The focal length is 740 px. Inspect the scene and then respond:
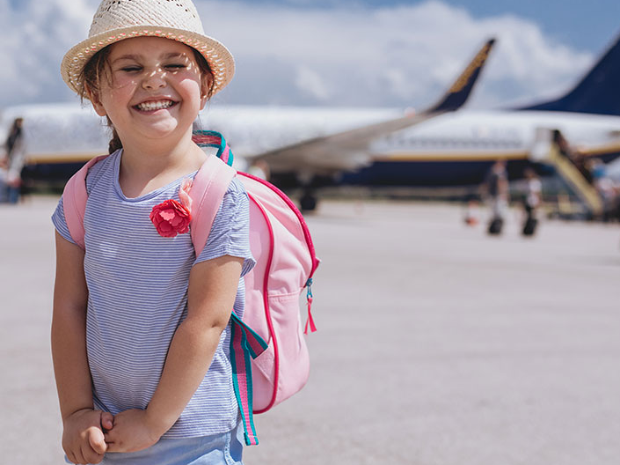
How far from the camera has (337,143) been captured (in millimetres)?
22167

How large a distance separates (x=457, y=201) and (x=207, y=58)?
55290mm

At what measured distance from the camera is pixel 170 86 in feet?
4.79

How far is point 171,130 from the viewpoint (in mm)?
1445

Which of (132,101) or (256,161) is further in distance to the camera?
(256,161)

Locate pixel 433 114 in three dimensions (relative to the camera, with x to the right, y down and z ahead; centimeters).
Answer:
(323, -310, 1938)

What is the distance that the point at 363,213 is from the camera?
2581 centimetres

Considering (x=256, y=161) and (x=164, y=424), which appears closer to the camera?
(x=164, y=424)

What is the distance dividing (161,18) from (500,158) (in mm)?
26279

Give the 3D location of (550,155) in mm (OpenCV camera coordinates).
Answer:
(8582, -2751, 26319)

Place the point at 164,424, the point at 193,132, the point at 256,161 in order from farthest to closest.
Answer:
1. the point at 256,161
2. the point at 193,132
3. the point at 164,424

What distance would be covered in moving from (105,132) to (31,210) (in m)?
20.6

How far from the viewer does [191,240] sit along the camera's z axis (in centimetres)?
141

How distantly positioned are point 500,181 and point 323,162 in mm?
9484

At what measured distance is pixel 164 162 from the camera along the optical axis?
4.87 ft

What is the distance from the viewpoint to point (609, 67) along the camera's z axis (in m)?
31.8

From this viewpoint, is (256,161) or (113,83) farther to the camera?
(256,161)

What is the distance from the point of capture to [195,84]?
1489mm

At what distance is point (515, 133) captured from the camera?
1045 inches

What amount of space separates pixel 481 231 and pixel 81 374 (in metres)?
16.4

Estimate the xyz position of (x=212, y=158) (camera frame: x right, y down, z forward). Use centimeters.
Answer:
(-19, -15, 147)

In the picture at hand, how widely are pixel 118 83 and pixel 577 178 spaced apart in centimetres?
2610

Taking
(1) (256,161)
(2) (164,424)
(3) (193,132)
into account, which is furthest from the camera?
(1) (256,161)
